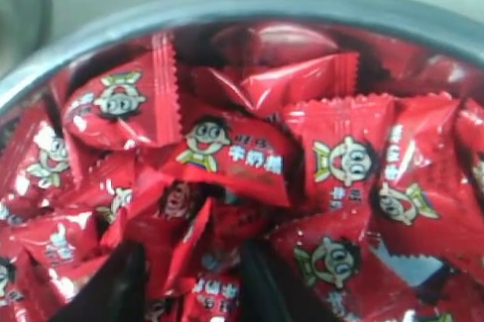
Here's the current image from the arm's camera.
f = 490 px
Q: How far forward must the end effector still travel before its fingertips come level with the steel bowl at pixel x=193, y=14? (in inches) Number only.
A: 1.0
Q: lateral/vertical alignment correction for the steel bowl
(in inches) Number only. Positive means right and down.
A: (+0.0, -2.3)
